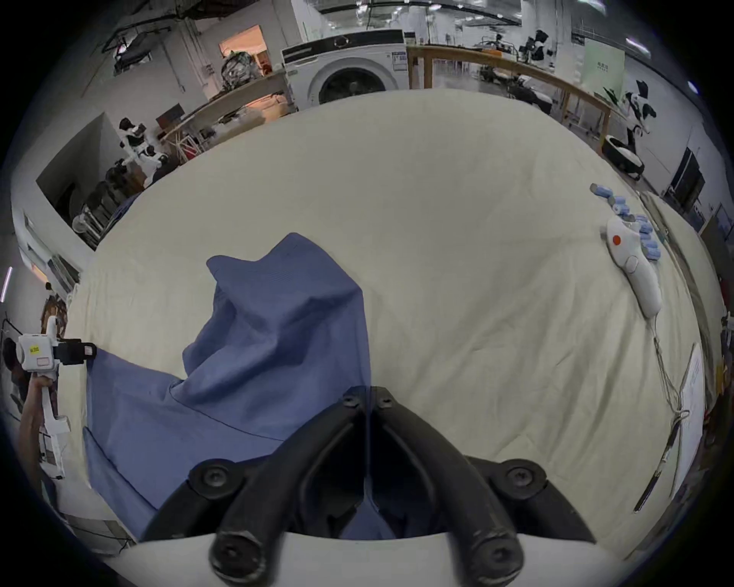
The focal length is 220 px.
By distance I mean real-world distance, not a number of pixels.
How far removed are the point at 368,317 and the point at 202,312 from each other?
18.0 cm

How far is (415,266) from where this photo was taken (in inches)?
6.97

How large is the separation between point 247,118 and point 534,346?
80.02 inches

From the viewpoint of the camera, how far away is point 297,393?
17.3cm

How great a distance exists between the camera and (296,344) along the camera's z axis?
19.1 cm

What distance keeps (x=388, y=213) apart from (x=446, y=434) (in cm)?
19.8

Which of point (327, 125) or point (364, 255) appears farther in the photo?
point (327, 125)

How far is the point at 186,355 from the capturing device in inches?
6.43

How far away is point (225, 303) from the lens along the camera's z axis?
204mm

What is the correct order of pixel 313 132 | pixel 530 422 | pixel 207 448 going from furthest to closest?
1. pixel 313 132
2. pixel 207 448
3. pixel 530 422

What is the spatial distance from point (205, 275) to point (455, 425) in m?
0.291

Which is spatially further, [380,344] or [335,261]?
[335,261]

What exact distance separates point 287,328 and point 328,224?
111 mm

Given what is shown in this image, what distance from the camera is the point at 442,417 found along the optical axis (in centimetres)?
12.3

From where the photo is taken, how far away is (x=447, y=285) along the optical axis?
0.165 meters

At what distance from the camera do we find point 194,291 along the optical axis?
0.678ft

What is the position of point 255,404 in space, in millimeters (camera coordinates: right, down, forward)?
(-106, 106, 172)

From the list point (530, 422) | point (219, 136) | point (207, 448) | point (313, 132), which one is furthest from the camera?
point (219, 136)

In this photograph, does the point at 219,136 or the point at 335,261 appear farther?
the point at 219,136

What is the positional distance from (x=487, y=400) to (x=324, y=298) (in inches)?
6.20

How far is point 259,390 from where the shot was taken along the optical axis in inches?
6.97

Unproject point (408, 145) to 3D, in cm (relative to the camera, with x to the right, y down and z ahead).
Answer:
(6.3, -22.6, 27.8)

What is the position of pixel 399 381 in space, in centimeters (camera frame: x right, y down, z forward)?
(2.2, 6.0, 13.8)
